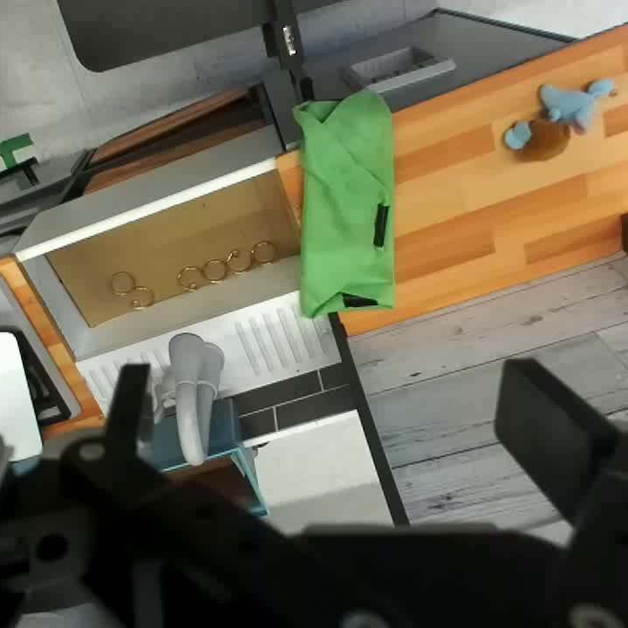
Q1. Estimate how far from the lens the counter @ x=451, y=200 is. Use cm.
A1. 68.7

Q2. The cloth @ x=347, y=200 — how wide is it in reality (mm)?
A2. 94

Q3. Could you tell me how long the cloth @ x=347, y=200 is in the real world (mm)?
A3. 229

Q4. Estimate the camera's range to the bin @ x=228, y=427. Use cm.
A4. 70.3

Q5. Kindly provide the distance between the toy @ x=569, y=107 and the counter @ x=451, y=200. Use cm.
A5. 13.7

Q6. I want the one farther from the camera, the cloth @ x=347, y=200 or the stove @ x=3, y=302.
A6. stove

